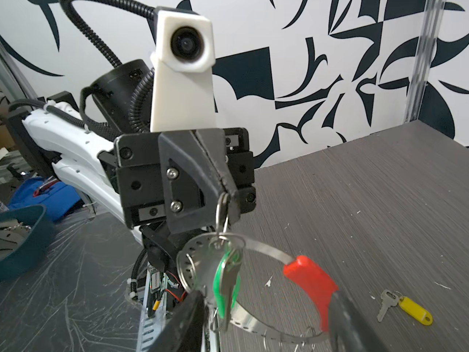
Which side edge of the image, right or left, would the small silver key at x=384, y=302 reach if pushed sideways along the longest route out? Answer: Left.
Would turning the camera left swing it toward or away from the small silver key at x=384, y=302? Answer: Away from.
